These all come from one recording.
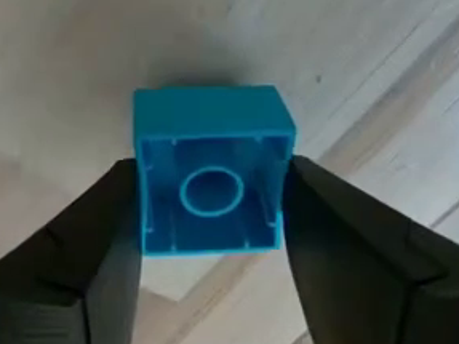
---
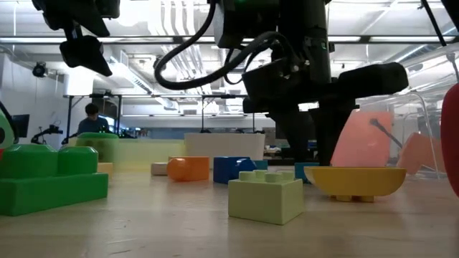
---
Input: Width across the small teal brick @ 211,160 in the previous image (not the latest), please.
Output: Looks like 2.9 centimetres.
